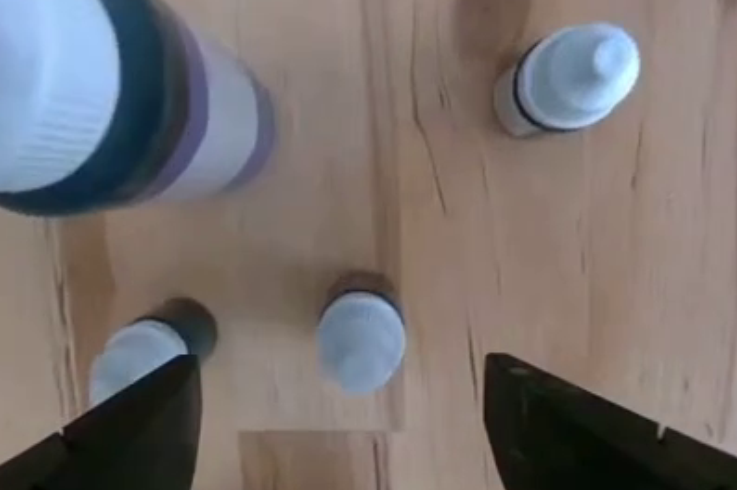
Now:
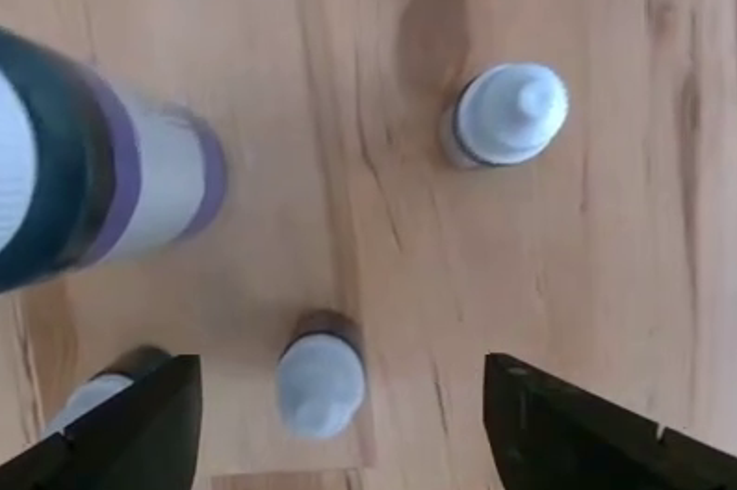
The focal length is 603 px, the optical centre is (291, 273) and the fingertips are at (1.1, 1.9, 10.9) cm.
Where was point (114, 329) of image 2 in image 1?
[153, 277]
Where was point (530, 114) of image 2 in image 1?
[602, 73]
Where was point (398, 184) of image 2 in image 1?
[447, 148]
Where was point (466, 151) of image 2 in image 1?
[526, 114]
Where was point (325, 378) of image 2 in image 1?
[367, 335]
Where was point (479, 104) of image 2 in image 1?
[548, 63]
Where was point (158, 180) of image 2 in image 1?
[217, 126]
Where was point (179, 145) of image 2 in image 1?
[239, 93]
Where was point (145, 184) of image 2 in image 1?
[210, 127]
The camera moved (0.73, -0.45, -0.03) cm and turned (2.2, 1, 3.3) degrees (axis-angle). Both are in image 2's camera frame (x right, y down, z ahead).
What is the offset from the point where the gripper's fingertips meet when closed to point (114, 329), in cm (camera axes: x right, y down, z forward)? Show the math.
Same point in image 1: (153, 277)
Lens distortion: small
With the camera's turn undone = (153, 277) rotated by (-2.2, -1, -3.3) degrees = (143, 309)
Parallax in x = 143 - 114 = 29 px
Pixels from centre = 143 - 291 = -148 px
Depth = (focal length * move right - pixels from centre * move ahead) / parallax = (603 * 0.73 - (-148) * (-0.03)) / 29 = (440.19 - 4.44) / 29 = 435.75 / 29 = 15.0 cm
Right of the camera = (x - centre x) * depth / focal length = (114 - 291) * 15.0 / 603 = -4.4 cm
Down from the camera = (y - centre y) * depth / focal length = (329 - 273) * 15.0 / 603 = 1.4 cm
Offset = (right, down, depth) - fingertips = (-4.4, 1.4, 15.0) - (1.1, 1.9, 10.9) = (-5.5, -0.5, 4.1) cm
Would closing now pinch that exact spot? no
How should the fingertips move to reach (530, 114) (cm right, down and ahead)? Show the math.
Same point in image 1: (602, 73)
Lens distortion: small
With the camera's turn undone = (602, 73) rotated by (-2.2, -1, -3.3) degrees = (574, 83)
Parallax in x = 574 - 530 = 44 px
Pixels from centre = 574 - 291 = 283 px
Depth = (focal length * move right - pixels from centre * move ahead) / parallax = (603 * 0.73 - 283 * (-0.03)) / 44 = (440.19 - (-8.49)) / 44 = 448.68 / 44 = 10.2 cm
Right of the camera = (x - centre x) * depth / focal length = (530 - 291) * 10.2 / 603 = 4.0 cm
Down from the camera = (y - centre y) * depth / focal length = (114 - 273) * 10.2 / 603 = -2.7 cm
Offset = (right, down, depth) - fingertips = (4.0, -2.7, 10.2) - (1.1, 1.9, 10.9) = (2.9, -4.6, -0.7) cm
Would closing now pinch that exact spot? no
